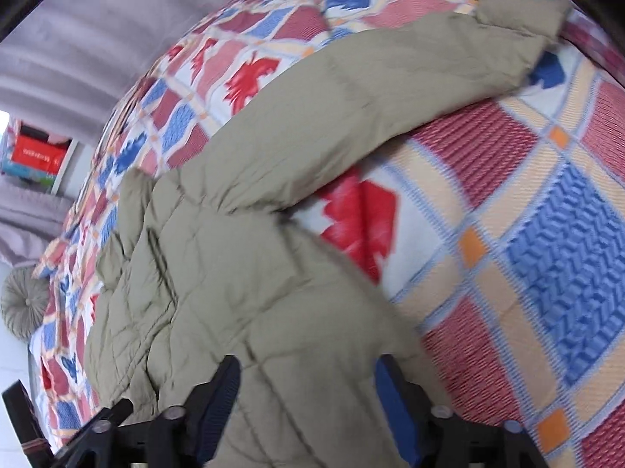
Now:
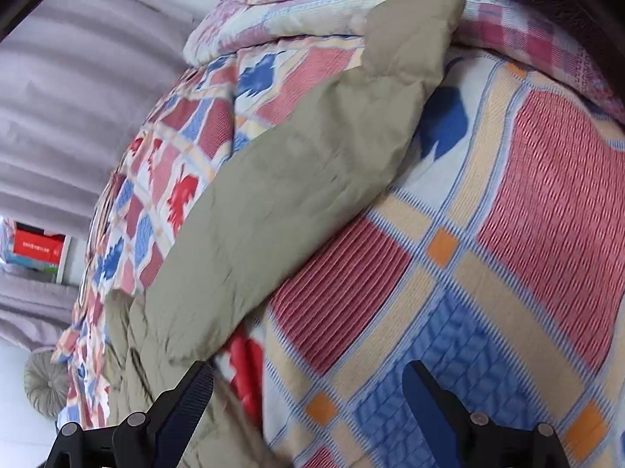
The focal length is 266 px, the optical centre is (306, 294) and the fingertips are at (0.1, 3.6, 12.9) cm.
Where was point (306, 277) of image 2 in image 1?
[454, 124]
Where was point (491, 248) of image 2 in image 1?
[592, 150]
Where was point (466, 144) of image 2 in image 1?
[564, 87]
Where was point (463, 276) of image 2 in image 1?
[577, 159]
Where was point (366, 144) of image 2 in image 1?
[492, 59]
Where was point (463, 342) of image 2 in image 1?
[587, 199]
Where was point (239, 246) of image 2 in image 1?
[385, 84]
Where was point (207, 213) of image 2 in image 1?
[321, 67]
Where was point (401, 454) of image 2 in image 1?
[554, 293]
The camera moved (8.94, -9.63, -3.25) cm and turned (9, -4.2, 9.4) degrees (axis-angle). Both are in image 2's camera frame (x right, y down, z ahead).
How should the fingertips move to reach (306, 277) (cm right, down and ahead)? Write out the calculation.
Match in image 1: (454, 124)
Lens distortion: too large to triangulate
Depth by eye: about 17.4 cm
Right of the camera = (x - centre x) * depth / focal length = (306 - 306) * 17.4 / 266 = 0.0 cm
Down from the camera = (y - centre y) * depth / focal length = (277 - 294) * 17.4 / 266 = -1.1 cm
Offset = (right, down, depth) - fingertips = (0.0, -1.1, 17.4) - (0.1, 3.6, 12.9) = (-0.1, -4.7, 4.5) cm
If I closed now, would that point be between the fingertips? no
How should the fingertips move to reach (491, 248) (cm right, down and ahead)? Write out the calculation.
Match in image 1: (592, 150)
Lens distortion: too large to triangulate
Depth by eye: about 11.0 cm
Right of the camera: about 9.4 cm
Down from the camera: about -2.3 cm
Offset = (right, down, depth) - fingertips = (9.4, -2.3, 11.0) - (0.1, 3.6, 12.9) = (9.3, -5.9, -1.9) cm
If I closed now, would that point be between the fingertips? no
